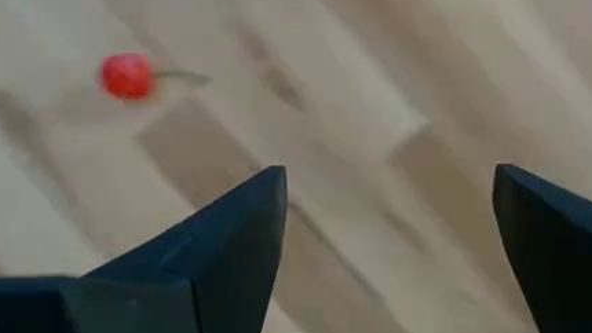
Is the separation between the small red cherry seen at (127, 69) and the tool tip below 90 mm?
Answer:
No.
